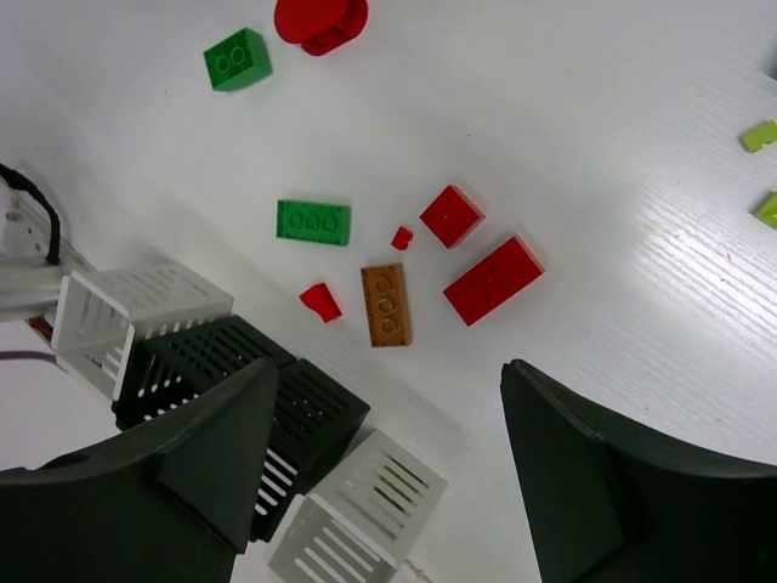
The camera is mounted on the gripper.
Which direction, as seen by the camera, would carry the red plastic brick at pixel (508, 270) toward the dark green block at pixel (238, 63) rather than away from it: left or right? left
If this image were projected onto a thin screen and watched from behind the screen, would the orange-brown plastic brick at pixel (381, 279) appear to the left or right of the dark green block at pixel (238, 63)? left
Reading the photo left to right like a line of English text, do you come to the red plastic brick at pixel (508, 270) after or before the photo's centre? after
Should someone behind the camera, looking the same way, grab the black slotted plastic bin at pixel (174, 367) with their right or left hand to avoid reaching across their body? left
